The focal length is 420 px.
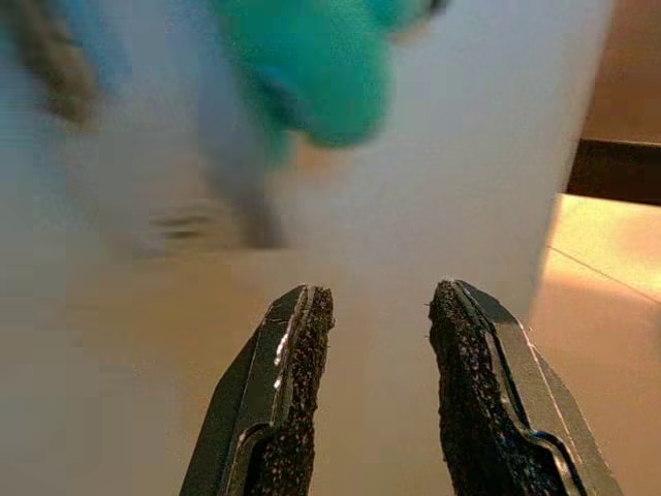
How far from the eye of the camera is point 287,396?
2.97 inches

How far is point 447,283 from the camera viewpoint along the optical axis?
4.27 inches

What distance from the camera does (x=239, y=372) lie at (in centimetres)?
8.0

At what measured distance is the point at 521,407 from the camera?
2.71 inches

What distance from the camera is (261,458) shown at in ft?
0.22

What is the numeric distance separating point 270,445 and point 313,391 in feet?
0.08

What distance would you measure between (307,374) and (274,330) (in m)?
0.01

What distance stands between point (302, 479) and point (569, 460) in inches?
1.73

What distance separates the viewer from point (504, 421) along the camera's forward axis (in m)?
0.07

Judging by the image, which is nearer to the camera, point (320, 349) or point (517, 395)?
point (517, 395)

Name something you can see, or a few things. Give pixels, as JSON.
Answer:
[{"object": "blurred plush", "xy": [321, 72]}]

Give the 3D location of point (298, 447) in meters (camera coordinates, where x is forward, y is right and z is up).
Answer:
(0.075, -0.006, -0.036)

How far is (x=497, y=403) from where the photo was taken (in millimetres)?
70

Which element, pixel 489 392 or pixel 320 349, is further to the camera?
pixel 320 349

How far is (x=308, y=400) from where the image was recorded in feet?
0.28

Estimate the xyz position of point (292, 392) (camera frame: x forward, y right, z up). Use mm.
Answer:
(78, -7, -27)
